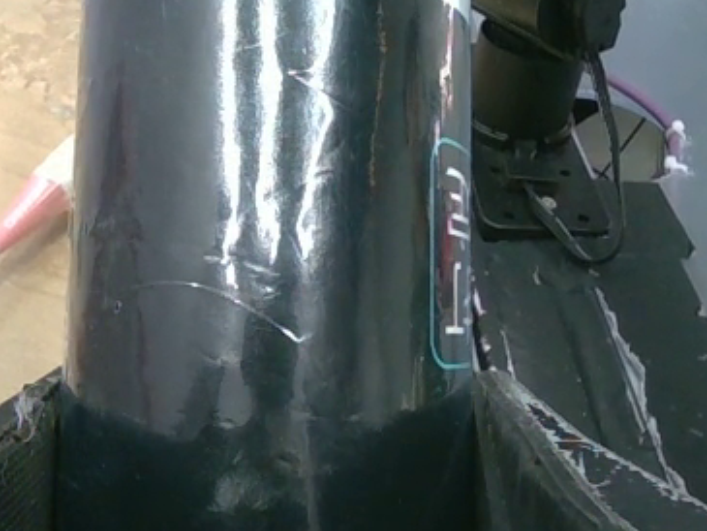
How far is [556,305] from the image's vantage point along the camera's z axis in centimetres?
40.1

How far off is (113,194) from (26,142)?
38.3 centimetres

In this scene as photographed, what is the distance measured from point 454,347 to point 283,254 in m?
0.030

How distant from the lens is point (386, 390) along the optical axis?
110mm

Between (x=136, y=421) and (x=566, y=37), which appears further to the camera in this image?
(x=566, y=37)

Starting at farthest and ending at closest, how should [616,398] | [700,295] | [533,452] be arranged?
[700,295] → [616,398] → [533,452]

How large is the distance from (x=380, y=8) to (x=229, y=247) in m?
0.039

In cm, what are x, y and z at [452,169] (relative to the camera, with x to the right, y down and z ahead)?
(1.4, -1.4, 12.2)

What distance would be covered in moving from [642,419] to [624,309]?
0.211ft

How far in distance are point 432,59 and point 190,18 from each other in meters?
0.035

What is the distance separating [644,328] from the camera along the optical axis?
390mm

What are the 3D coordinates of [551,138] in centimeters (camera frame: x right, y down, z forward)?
(11.2, -7.3, 47.6)

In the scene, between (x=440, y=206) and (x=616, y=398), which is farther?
(x=616, y=398)

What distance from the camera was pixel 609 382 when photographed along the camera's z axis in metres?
0.366

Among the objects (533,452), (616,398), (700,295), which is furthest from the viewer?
(700,295)

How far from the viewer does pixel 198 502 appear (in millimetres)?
104

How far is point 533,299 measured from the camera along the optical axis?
404 mm

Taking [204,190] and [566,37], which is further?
[566,37]

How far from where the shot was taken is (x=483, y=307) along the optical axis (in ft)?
1.304

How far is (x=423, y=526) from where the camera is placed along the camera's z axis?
11.3 centimetres

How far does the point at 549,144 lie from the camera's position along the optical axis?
477 millimetres

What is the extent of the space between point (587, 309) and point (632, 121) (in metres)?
0.181

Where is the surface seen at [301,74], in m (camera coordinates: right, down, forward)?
(-0.007, -0.025, 0.108)
